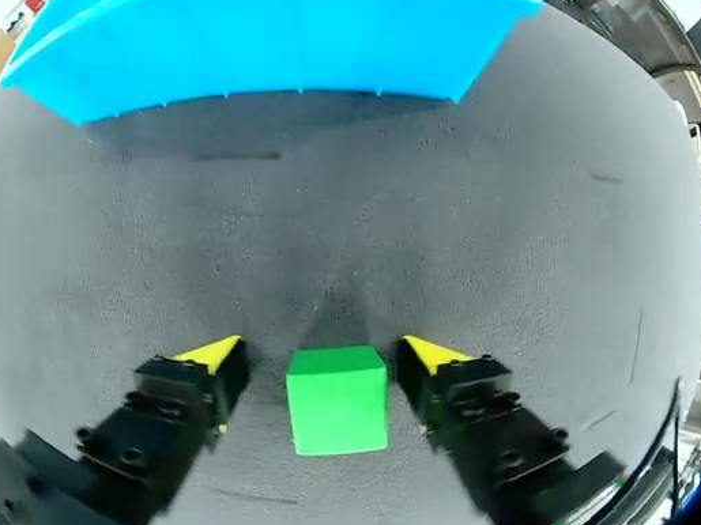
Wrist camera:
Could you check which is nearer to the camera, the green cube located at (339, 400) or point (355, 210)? The green cube located at (339, 400).
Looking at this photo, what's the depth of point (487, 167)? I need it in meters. 0.108 meters.
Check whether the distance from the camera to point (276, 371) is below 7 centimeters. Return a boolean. False
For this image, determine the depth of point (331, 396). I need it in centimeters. 7.2 centimeters.
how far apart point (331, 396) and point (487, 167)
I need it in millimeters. 106 millimeters.
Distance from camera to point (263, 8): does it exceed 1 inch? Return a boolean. True
